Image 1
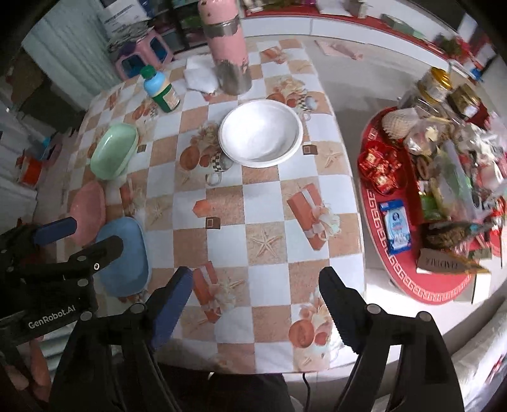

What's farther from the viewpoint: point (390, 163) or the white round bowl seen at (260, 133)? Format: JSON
{"value": "point (390, 163)"}

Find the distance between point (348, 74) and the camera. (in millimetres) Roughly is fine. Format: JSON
{"value_mm": 980}

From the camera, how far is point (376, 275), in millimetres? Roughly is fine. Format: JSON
{"value_mm": 746}

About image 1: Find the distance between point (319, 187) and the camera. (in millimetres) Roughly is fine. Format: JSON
{"value_mm": 294}

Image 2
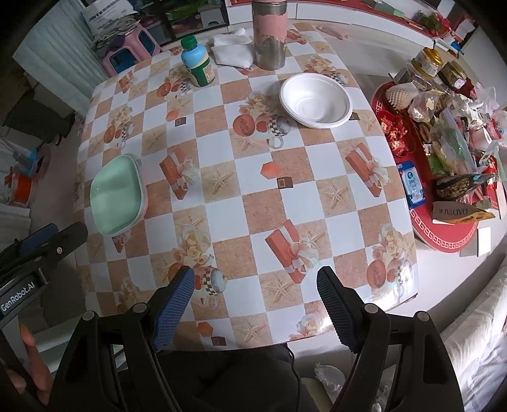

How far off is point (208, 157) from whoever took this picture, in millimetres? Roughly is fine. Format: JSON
{"value_mm": 325}

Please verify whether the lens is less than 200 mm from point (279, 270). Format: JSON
{"value": false}

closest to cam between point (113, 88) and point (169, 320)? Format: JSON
{"value": "point (169, 320)"}

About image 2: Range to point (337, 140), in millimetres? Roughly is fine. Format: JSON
{"value_mm": 314}

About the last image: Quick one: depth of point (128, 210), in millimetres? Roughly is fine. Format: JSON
{"value_mm": 307}

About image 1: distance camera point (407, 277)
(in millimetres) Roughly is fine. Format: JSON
{"value_mm": 422}

